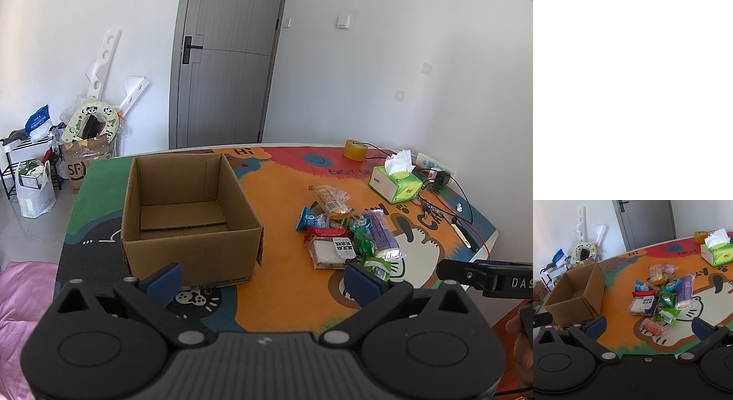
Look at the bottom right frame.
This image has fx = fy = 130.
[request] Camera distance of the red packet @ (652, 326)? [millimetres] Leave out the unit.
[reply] 288
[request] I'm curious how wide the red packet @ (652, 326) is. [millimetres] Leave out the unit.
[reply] 27
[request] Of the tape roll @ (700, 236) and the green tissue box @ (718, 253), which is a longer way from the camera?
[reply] tape roll
